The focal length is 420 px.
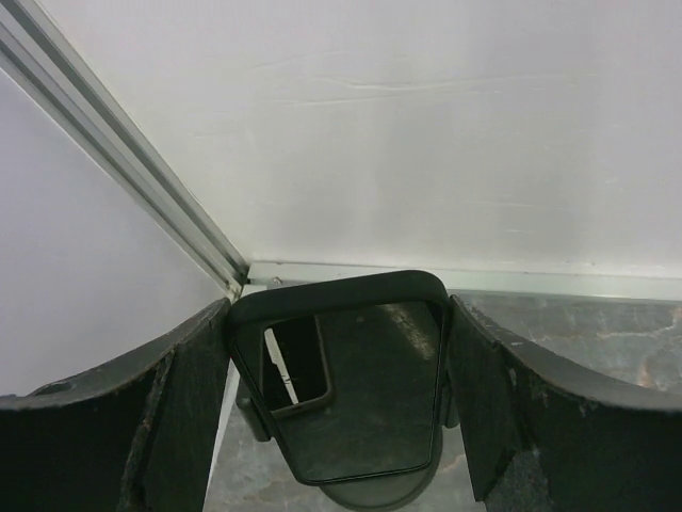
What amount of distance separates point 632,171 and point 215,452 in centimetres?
39.4

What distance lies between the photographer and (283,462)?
34.8 cm

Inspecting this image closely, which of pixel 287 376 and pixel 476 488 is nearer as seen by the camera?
pixel 476 488

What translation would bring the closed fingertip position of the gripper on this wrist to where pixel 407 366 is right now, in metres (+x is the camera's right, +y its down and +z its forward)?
(0.023, 0.020, -0.001)

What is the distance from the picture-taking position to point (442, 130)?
0.280 metres

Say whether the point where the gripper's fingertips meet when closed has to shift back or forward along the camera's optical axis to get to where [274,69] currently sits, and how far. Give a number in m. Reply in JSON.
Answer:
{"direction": "forward", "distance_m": 0.114}

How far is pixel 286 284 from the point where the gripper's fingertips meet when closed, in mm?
310

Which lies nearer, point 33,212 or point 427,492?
point 33,212

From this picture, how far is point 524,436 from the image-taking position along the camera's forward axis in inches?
3.27

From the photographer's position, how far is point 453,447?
32.5 centimetres

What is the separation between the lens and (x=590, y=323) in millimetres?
350

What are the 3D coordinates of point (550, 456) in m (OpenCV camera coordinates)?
(0.036, 0.035, 0.073)

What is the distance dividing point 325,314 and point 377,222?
0.855ft

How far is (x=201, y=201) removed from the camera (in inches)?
15.87

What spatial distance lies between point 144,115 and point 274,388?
262mm

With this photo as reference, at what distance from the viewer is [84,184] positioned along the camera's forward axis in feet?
1.030

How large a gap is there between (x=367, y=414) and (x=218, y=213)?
30.4 cm

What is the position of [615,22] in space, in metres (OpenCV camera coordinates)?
(0.132, -0.116, 0.204)

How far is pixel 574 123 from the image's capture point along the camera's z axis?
10.07 inches

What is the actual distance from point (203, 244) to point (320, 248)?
4.78 inches

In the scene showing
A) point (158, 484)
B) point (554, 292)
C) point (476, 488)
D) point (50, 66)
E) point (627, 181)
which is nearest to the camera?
point (158, 484)

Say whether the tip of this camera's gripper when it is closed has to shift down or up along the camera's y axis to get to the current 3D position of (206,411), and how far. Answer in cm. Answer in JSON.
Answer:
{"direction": "down", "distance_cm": 2.3}

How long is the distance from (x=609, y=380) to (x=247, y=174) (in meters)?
0.322

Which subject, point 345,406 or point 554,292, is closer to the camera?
point 345,406

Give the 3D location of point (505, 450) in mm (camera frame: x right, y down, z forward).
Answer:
(35, 43, 93)

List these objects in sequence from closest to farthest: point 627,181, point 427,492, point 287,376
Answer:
point 287,376, point 627,181, point 427,492

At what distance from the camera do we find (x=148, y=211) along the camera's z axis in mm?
375
